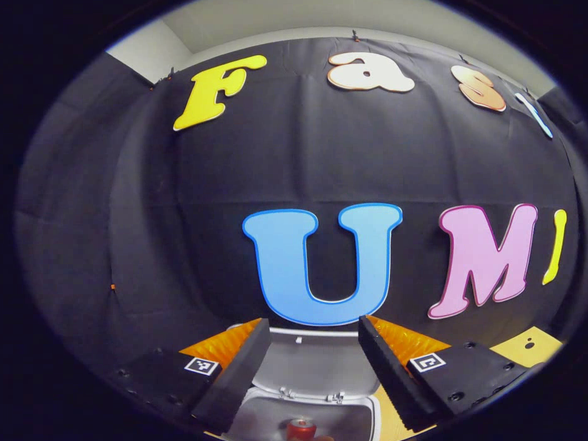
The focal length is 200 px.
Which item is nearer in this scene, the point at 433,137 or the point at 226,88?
the point at 433,137

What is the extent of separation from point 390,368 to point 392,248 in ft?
1.132

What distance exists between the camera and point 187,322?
0.478 metres

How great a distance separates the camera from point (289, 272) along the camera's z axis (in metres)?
0.413

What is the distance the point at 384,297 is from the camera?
1.208 ft

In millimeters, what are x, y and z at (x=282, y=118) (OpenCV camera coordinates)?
(-33, -272, 417)

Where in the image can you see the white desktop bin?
[374,415]

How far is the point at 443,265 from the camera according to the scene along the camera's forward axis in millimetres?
331

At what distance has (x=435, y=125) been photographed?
33.3 cm

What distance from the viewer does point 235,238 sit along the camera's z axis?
0.443 meters

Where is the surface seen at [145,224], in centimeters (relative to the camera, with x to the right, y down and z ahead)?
(-43.3, 1.0, 46.2)

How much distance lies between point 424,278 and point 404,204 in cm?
19.0

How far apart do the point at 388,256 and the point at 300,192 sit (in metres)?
0.235

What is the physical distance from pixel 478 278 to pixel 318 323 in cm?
40.6

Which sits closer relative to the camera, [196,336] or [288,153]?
[288,153]

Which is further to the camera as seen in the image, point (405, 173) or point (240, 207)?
point (240, 207)

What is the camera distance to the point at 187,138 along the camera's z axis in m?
0.466

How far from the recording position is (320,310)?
0.400m

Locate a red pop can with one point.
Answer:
(300, 430)
